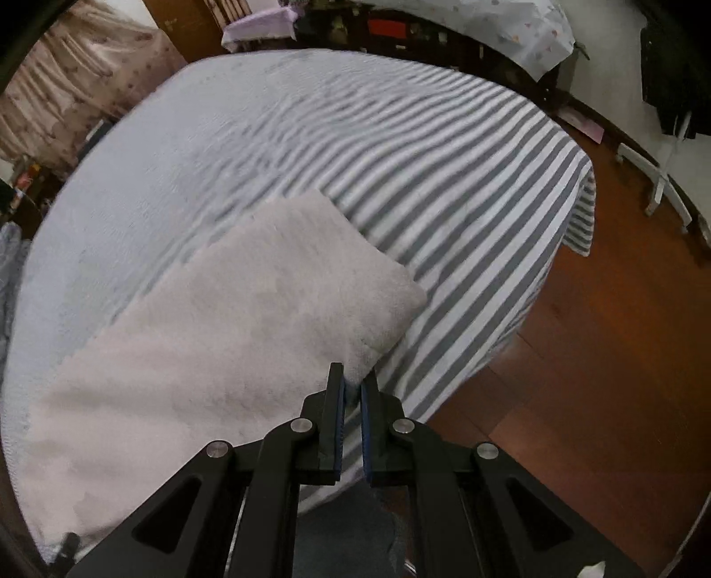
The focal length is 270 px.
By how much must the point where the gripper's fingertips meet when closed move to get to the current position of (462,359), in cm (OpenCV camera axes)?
(6.7, -0.1, 3.0)

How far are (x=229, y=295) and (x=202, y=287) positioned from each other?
2.7 centimetres

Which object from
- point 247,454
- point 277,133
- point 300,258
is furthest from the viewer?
point 277,133

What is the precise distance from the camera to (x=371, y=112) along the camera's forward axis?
0.233 m

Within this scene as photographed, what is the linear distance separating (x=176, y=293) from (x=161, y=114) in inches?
22.94

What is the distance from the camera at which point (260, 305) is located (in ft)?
0.561

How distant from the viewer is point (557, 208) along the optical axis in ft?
0.600

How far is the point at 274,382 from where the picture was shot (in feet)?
0.492

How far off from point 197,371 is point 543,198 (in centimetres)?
30.9

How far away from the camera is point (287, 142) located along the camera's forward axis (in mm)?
234

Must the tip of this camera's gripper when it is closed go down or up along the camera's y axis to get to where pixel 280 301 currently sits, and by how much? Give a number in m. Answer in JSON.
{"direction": "up", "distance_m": 0.037}

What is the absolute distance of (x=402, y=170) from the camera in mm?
200

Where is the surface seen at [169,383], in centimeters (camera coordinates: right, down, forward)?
(-13.3, 5.8, 16.0)

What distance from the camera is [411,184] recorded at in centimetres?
19.7

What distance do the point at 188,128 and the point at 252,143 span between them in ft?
0.622

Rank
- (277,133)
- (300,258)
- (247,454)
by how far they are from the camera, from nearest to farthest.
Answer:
(247,454) → (300,258) → (277,133)

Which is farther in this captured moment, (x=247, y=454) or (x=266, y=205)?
(x=266, y=205)

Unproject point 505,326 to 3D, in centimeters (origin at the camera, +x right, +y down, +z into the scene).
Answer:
(10.2, 1.6, 16.3)

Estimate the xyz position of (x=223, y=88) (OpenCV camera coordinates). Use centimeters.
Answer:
(-24.1, -39.7, 34.9)

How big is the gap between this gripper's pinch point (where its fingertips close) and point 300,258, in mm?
88

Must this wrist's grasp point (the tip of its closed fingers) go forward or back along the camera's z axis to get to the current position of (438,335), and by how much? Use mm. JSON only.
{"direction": "forward", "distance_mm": 34}

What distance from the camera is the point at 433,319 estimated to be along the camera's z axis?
16.7 cm

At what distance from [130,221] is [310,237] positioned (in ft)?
0.880

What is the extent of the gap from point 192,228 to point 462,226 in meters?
0.234

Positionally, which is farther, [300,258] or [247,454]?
[300,258]

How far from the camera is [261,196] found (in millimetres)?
217

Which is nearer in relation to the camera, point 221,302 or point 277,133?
point 221,302
